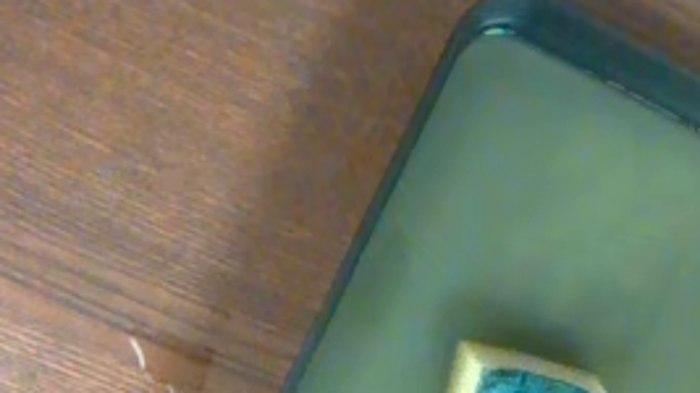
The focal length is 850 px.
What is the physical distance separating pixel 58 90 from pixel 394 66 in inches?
4.82

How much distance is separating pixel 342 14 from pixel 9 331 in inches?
6.62

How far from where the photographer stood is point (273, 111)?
1.052 feet

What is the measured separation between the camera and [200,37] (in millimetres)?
319

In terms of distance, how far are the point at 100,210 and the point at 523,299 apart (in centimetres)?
16.0

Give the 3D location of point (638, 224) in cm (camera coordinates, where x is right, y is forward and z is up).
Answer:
(11.2, 32.3, -1.1)

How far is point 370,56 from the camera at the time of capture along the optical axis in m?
0.322

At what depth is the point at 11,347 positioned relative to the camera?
318mm

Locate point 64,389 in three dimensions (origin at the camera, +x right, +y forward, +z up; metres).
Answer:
(-0.104, 0.319, -0.070)

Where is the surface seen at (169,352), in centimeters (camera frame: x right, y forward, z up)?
(-6.6, 32.0, -5.8)

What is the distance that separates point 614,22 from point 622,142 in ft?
0.156

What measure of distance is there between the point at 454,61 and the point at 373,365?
11.8cm

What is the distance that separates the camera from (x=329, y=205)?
0.322m

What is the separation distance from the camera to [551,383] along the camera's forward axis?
0.296 meters

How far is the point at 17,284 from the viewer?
12.51 inches

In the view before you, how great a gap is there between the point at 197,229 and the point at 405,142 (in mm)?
84

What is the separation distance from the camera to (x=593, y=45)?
0.299 metres

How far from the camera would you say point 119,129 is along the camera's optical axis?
1.045 feet
